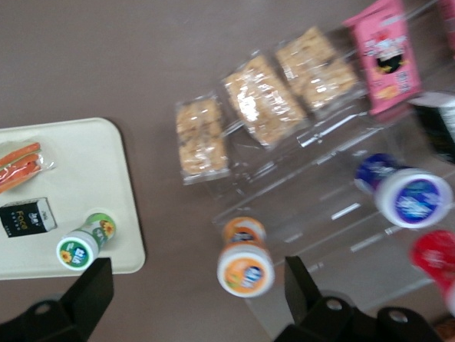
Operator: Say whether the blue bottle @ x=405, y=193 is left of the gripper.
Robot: No
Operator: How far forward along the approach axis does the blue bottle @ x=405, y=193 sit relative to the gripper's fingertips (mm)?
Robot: Around 114 millimeters
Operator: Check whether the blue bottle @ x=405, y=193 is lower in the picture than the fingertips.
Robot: No
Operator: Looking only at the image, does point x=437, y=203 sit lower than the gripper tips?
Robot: No
